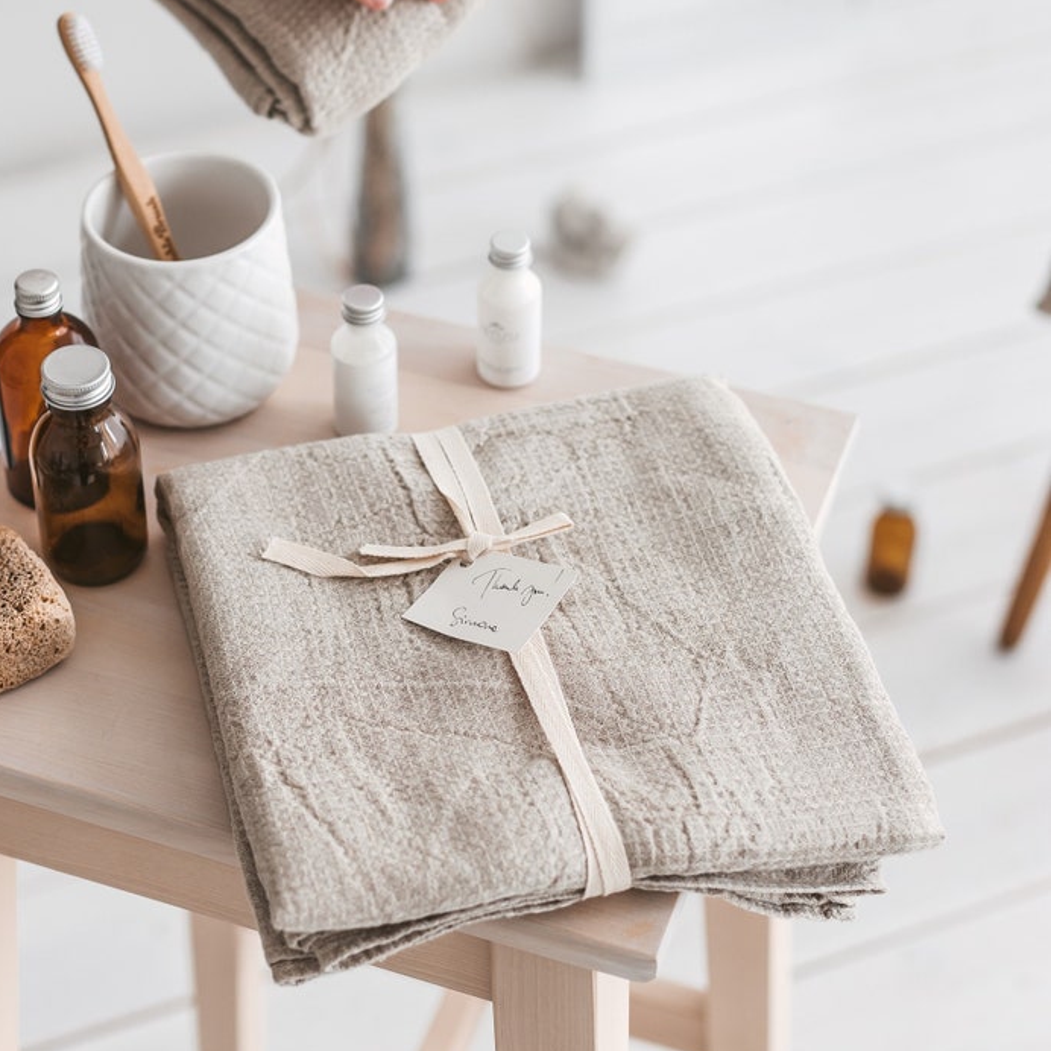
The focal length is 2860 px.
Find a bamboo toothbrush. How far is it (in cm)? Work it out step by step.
Pixel: (117, 134)
Endpoints: (66, 15), (167, 257)
Span in the image = sqrt((167 - 66)**2 + (257 - 15)**2) = 262 px
Physical span ~ 9.8 cm
Depth = focal length * physical span / span in the image = 2860 * 9.8 / 262 = 107.0 cm
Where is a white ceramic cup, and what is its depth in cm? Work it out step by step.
Pixel: (193, 298)
Endpoints: (189, 152), (196, 427)
Span in the image = sqrt((196 - 189)**2 + (427 - 152)**2) = 275 px
Physical span ~ 10.3 cm
Depth = focal length * physical span / span in the image = 2860 * 10.3 / 275 = 107.1 cm
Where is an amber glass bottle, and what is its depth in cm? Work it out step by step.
Pixel: (85, 473)
Endpoints: (73, 348), (99, 585)
Span in the image = sqrt((99 - 73)**2 + (585 - 348)**2) = 238 px
Physical span ~ 8.4 cm
Depth = focal length * physical span / span in the image = 2860 * 8.4 / 238 = 100.9 cm
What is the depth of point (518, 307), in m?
1.100
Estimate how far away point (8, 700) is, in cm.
99.1
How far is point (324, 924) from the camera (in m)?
0.889
